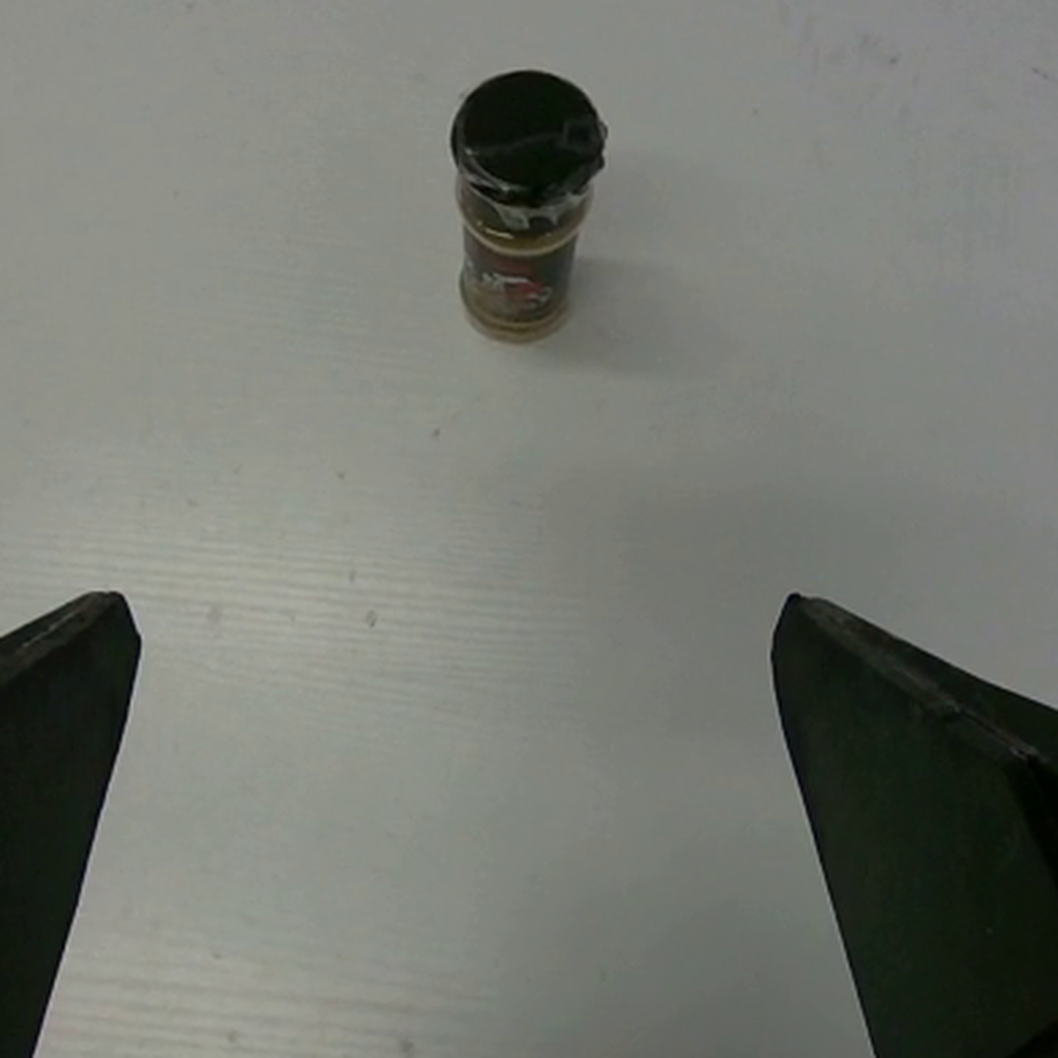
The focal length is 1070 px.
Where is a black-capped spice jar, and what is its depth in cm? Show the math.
Pixel: (530, 134)
Endpoints: (457, 189), (581, 220)
Span in the image = sqrt((581 - 457)**2 + (220 - 189)**2) = 128 px
Physical span ~ 3.6 cm
Distance = focal length * physical span / span in the image = 1070 * 3.6 / 128 = 30.1 cm
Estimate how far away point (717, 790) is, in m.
0.336
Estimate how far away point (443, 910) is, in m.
0.331
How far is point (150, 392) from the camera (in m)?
0.379
